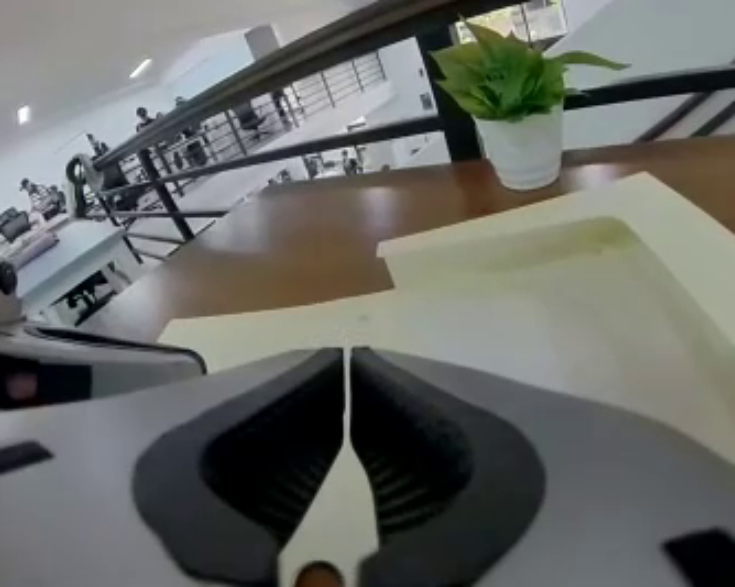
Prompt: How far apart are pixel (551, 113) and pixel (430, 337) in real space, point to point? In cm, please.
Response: That's roughly 25.4 centimeters.

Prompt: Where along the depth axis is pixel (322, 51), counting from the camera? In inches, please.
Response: About 19.2 inches from the camera.

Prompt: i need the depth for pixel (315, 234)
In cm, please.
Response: Depth: 46.8 centimeters.

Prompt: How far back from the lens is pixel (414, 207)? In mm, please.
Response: Estimated at 433 millimeters.

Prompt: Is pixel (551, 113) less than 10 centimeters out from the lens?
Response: No

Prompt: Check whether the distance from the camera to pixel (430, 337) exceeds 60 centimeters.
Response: No

